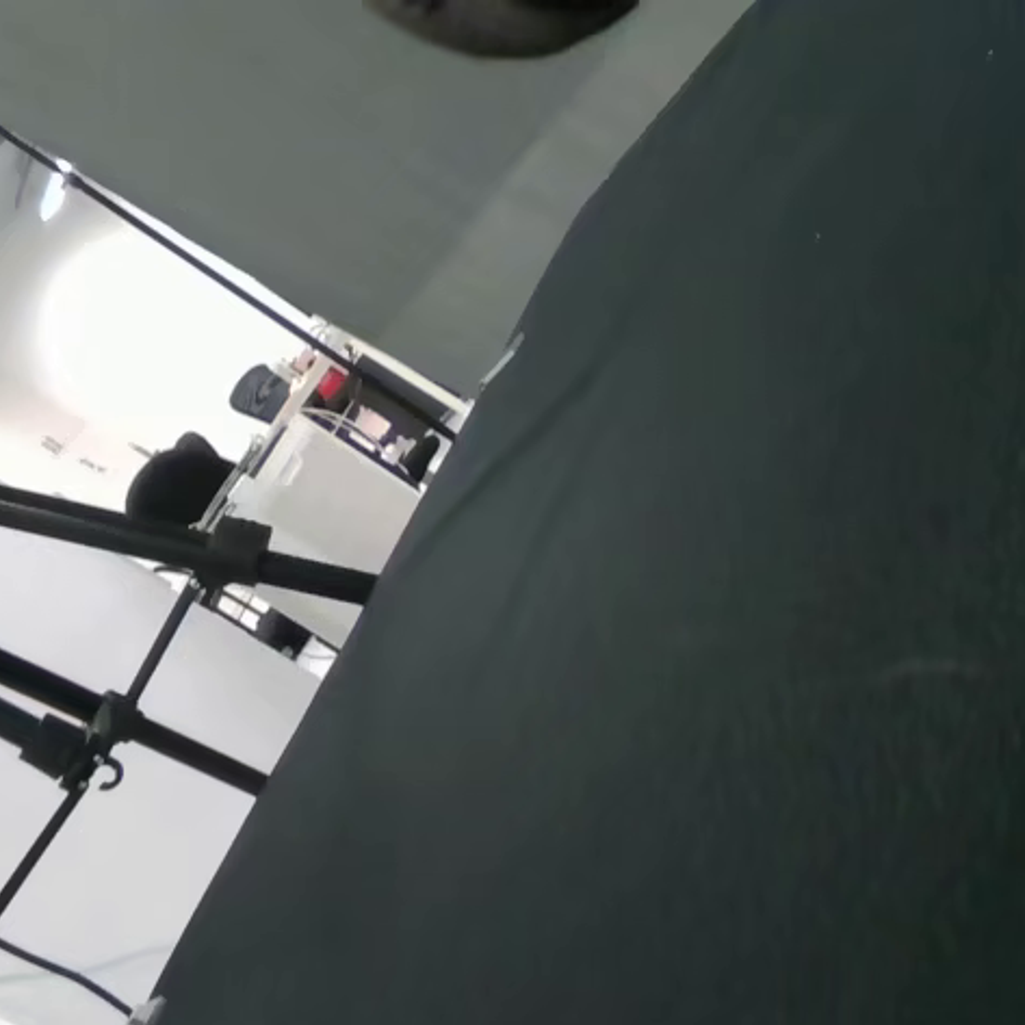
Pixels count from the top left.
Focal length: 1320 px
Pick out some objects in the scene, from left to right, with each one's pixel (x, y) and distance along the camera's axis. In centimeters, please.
black office chair: [261, 393]; 621.0 cm
white desk: [323, 499]; 259.8 cm

